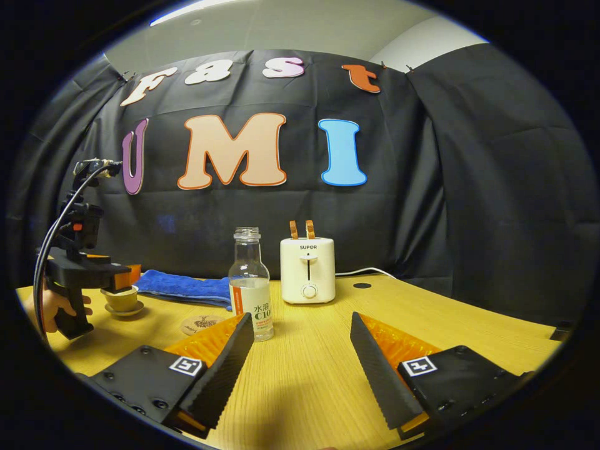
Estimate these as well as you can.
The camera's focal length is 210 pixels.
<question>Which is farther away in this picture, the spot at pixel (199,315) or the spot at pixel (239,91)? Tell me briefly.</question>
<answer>My answer is the spot at pixel (239,91).</answer>
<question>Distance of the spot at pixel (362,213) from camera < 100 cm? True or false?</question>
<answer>true</answer>
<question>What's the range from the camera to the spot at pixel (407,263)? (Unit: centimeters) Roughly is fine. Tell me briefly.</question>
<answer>71 cm or so.</answer>
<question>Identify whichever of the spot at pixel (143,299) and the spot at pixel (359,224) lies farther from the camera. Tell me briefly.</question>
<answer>It's the spot at pixel (359,224).</answer>
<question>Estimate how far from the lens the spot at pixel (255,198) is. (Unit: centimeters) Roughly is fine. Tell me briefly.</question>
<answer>About 65 cm from the camera.</answer>
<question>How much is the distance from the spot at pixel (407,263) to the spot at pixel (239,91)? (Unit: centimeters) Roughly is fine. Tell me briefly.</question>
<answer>Best guess: 108 cm.</answer>
